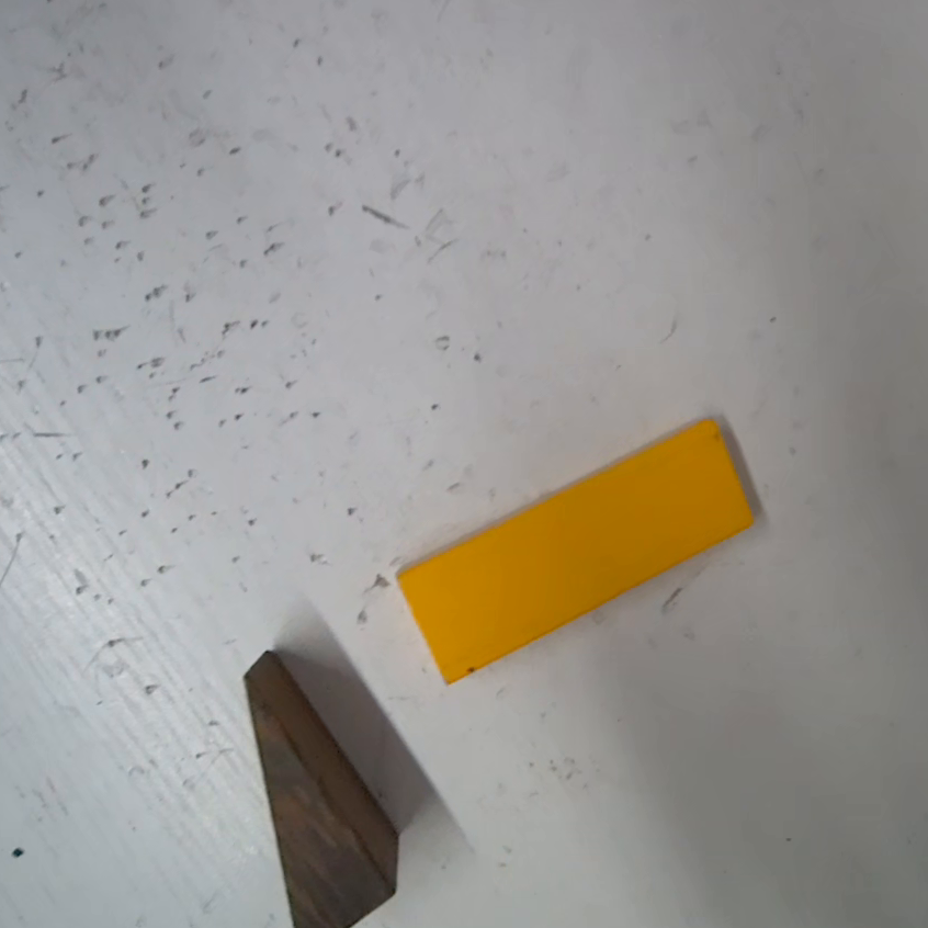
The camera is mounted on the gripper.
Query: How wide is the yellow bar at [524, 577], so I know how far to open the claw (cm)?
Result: About 2.9 centimeters.
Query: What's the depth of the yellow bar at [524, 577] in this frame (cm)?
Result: 18.6 centimeters, roughly.
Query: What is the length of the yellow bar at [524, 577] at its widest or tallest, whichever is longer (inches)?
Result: Around 3.5 inches, longest side.
